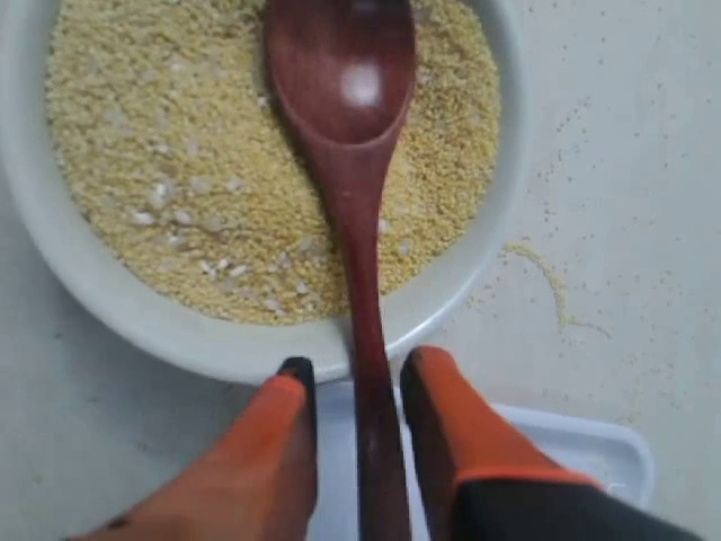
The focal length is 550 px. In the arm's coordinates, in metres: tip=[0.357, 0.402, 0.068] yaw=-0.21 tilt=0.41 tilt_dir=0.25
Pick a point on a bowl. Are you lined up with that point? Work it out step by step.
Bowl: at (223, 349)
Spot straight below the gripper: (345, 380)
Error right in the image ≈ -0.026 m
Error up in the image ≈ 0.006 m
Image right, in the arm's axes = (cos(yaw), sin(yaw)) = (cos(-0.21), sin(-0.21)) = (0.978, -0.208)
Image up, in the arm's axes = (-sin(yaw), cos(yaw)) = (0.208, 0.978)
Move = error right × image right + error up × image up = -0.026 × (0.978, -0.208) + 0.006 × (0.208, 0.978) = (-0.024, 0.011) m
Goal = tip + move = (0.357, 0.402) + (-0.024, 0.011) = (0.333, 0.413) m
Length of the move = √((-0.024)² + 0.011²) = 0.026 m
Lined up (within 0.02 m)? 0.026 ≥ 0.02, so no
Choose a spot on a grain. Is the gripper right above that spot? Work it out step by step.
Grain: at (184, 174)
Spot straight below the gripper: (345, 380)
Error right in the image ≈ -0.034 m
Error up in the image ≈ 0.048 m
Image right, in the arm's axes = (cos(yaw), sin(yaw)) = (cos(-0.21), sin(-0.21)) = (0.978, -0.208)
Image up, in the arm's axes = (-sin(yaw), cos(yaw)) = (0.208, 0.978)
Move = error right × image right + error up × image up = -0.034 × (0.978, -0.208) + 0.048 × (0.208, 0.978) = (-0.023, 0.054) m
Goal = tip + move = (0.357, 0.402) + (-0.023, 0.054) = (0.334, 0.456) m
Length of the move = √((-0.023)² + 0.054²) = 0.059 m
Lined up (within 0.02 m)? 0.059 ≥ 0.02, so no
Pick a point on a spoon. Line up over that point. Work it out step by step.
Spoon: at (341, 55)
Spot straight below the gripper: (345, 380)
Error right in the image ≈ 0.005 m
Error up in the image ≈ 0.077 m
Image right, in the arm's axes = (cos(yaw), sin(yaw)) = (cos(-0.21), sin(-0.21)) = (0.978, -0.208)
Image up, in the arm's axes = (-sin(yaw), cos(yaw)) = (0.208, 0.978)
Move = error right × image right + error up × image up = 0.005 × (0.978, -0.208) + 0.077 × (0.208, 0.978) = (0.021, 0.074) m
Goal = tip + move = (0.357, 0.402) + (0.021, 0.074) = (0.378, 0.476) m
Length of the move = √(0.021² + 0.074²) = 0.077 m
Lined up already (within 0.02 m)? 0.077 ≥ 0.02, so no
